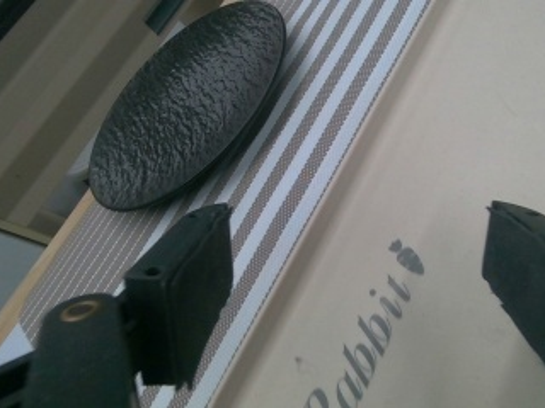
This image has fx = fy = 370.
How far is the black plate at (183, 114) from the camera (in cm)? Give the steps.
Physical size ≈ 19.7 cm
Edge pixels: (94, 194), (283, 23)
Size in the image = √((283 - 94)² + (194 - 23)²) = 255 px
Distance = focal length · physical size / size in the image = 370 · 19.7 / 255 = 28.6 cm
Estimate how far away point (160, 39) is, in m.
1.299
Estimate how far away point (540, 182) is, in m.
0.148
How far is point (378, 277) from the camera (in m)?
0.163
